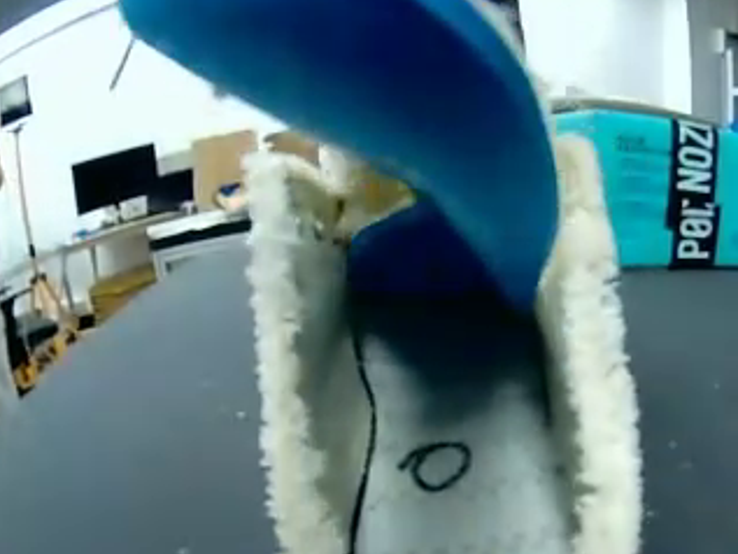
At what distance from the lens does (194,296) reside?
471 mm

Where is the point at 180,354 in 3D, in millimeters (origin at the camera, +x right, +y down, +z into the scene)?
(-130, 47, 314)

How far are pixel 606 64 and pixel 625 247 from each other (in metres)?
3.658

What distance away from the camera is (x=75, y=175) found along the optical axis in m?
2.784

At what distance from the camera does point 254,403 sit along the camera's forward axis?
0.231 meters

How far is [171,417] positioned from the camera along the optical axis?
0.228 m

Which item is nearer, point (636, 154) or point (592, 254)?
point (592, 254)

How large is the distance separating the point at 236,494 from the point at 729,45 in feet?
14.991

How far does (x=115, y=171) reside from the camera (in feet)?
9.634

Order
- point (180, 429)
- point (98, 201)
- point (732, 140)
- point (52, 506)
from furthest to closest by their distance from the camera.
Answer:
point (98, 201) > point (732, 140) > point (180, 429) > point (52, 506)

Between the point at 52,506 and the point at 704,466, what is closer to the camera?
the point at 704,466

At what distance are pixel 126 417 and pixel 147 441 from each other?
3.7 centimetres

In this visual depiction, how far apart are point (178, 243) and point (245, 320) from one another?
1.169 m

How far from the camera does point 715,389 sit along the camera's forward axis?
18.5cm

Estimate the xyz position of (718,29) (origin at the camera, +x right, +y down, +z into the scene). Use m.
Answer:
(2.687, -2.331, 2.966)

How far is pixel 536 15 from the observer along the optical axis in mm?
3148

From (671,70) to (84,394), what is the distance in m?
4.361

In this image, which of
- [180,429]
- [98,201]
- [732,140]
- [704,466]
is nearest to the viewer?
[704,466]

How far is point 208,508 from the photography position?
15.5 centimetres

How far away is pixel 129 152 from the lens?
2.960 m

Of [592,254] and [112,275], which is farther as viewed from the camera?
[112,275]

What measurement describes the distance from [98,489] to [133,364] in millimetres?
151

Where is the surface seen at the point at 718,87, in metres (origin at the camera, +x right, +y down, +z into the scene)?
(2.711, -1.789, 3.095)
